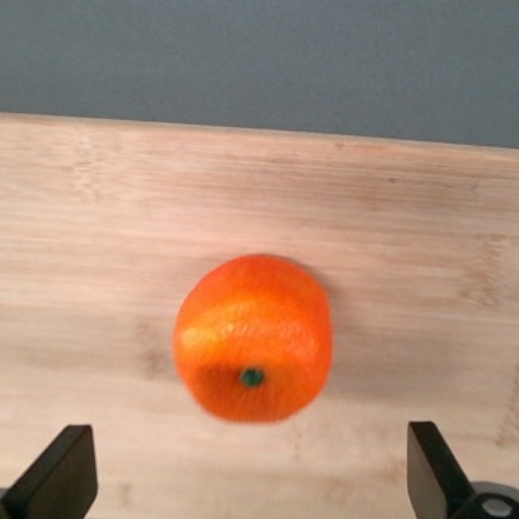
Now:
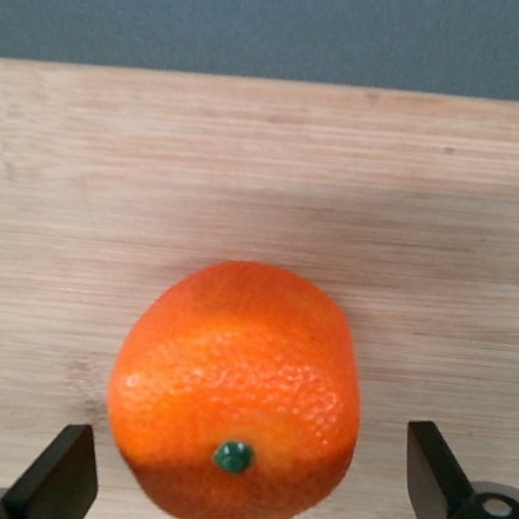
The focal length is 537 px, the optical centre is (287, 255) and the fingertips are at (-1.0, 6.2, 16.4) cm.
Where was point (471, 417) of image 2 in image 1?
[415, 359]
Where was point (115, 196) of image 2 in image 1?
[167, 212]
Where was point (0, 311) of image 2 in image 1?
[89, 289]
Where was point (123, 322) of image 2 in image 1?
[173, 296]
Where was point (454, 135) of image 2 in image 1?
[395, 170]
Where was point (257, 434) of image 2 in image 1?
[266, 363]
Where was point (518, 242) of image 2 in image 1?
[441, 239]
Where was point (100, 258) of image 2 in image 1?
[157, 253]
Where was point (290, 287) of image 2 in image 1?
[286, 273]
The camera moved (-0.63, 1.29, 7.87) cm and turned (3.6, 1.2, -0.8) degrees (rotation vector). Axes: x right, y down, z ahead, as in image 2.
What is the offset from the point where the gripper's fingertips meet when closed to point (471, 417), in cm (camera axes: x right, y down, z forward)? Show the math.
Match in image 1: (415, 359)
Lens distortion: small
Corrected for the turn = (415, 359) rotated by (-3.6, -1.2, 0.8) degrees = (403, 396)
Parallax in x = 403 - 471 = -68 px
Pixels from centre = 403 - 287 = 116 px
Depth = (focal length * move right - pixels from centre * move ahead) / parallax = (537 * (-0.63) - 116 * 7.87) / (-68) = (-338.31 - 912.92) / (-68) = -1251.23 / (-68) = 18.4 cm
Right of the camera = (x - centre x) * depth / focal length = (471 - 287) * 18.4 / 537 = 6.3 cm
Down from the camera = (y - centre y) * depth / focal length = (417 - 255) * 18.4 / 537 = 5.6 cm
From the fingertips = (right, down, depth) - fingertips = (6.3, 5.6, 18.4) - (-1.0, 6.2, 16.4) = (7.3, -0.6, 2.0) cm
Between the fingers? no
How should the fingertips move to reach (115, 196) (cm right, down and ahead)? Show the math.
Match in image 1: (167, 212)
Lens distortion: small
Corrected for the turn = (167, 212) rotated by (-3.6, -1.2, 0.8) degrees = (156, 244)
Parallax in y = 244 - 196 = 48 px
Pixels from centre = 244 - 255 = -11 px
Depth = (focal length * move down - pixels from centre * move ahead) / parallax = (537 * 1.29 - (-11) * 7.87) / 48 = (692.73 - (-86.57)) / 48 = 779.3 / 48 = 16.2 cm
Right of the camera = (x - centre x) * depth / focal length = (115 - 287) * 16.2 / 537 = -5.2 cm
Down from the camera = (y - centre y) * depth / focal length = (196 - 255) * 16.2 / 537 = -1.8 cm
From the fingertips = (right, down, depth) - fingertips = (-5.2, -1.8, 16.2) - (-1.0, 6.2, 16.4) = (-4.2, -8.0, -0.2) cm
Between the fingers? no
